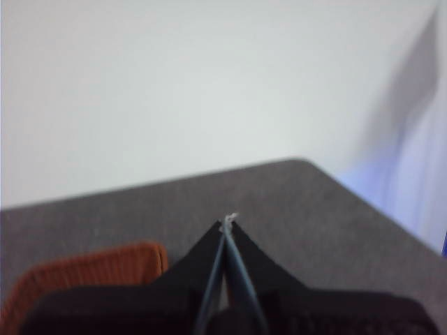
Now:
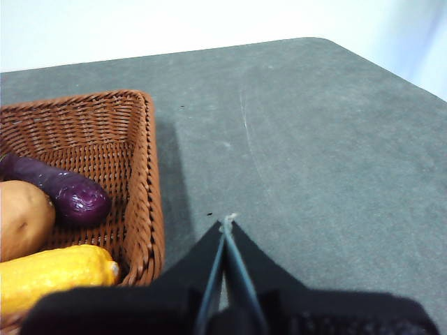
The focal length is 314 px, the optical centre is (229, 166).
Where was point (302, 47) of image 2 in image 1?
[288, 168]
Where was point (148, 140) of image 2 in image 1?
hidden
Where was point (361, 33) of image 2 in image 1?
[337, 155]
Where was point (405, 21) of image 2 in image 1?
[373, 143]
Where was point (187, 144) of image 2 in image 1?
hidden
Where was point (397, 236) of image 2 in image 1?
out of view
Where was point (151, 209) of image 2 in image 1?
out of view
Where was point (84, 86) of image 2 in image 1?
[104, 218]
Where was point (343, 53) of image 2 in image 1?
[322, 175]
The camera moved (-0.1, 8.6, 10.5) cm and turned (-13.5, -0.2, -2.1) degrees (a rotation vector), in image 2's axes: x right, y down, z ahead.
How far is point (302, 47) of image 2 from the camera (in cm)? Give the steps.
Same point in image 1: (288, 168)
Lens distortion: small
With the camera's turn undone = (288, 168) rotated by (13.5, 0.2, 2.1) degrees = (292, 95)
Parallax in y = 95 − 47 = 48 px
Pixels from centre = 95 − 166 = -71 px
Depth = (focal length × move down − pixels from centre × move ahead) ÷ parallax = (314 × 8.6 − (-71) × 10.5) ÷ 48 = (2700.4 − (-745.5)) ÷ 48 = 3445.9 ÷ 48 = 71.8 cm
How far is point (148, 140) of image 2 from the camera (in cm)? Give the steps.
Same point in image 1: hidden, so can't triangulate
Depth ≈ 29.4 cm
